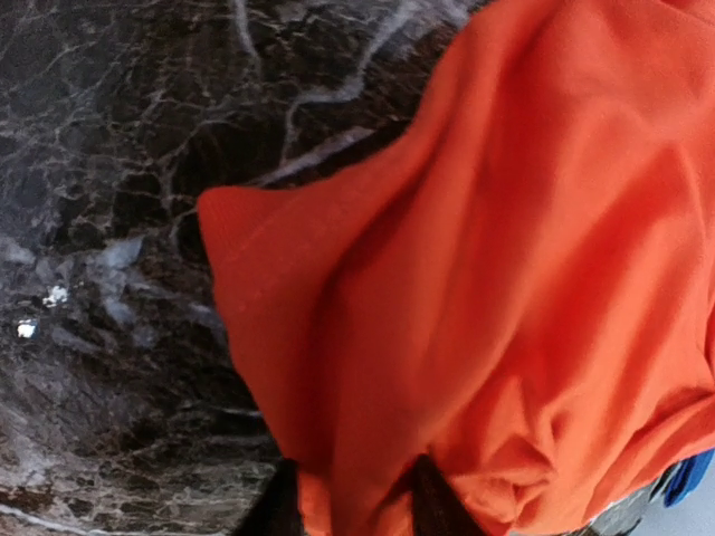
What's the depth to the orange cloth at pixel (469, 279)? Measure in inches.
Close to 3 inches.

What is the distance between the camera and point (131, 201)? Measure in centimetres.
I'd estimate 7 centimetres.

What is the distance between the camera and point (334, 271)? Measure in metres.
0.08 metres.

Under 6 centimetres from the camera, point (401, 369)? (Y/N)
N

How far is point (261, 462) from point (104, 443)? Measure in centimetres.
The distance is about 4 centimetres.

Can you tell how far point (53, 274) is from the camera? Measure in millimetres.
64 millimetres.

